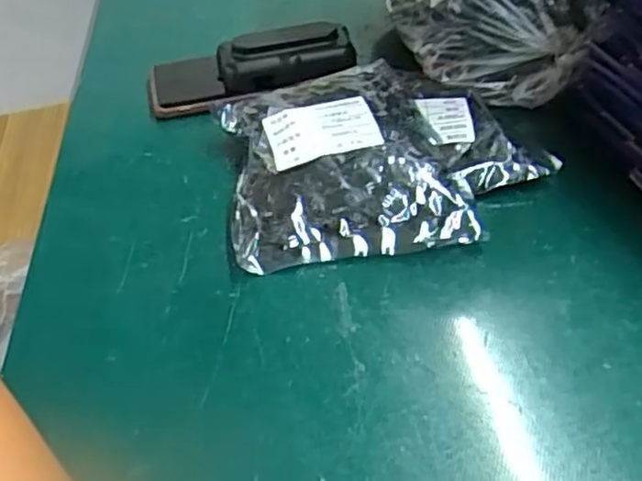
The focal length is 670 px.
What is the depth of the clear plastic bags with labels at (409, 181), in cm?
43.8
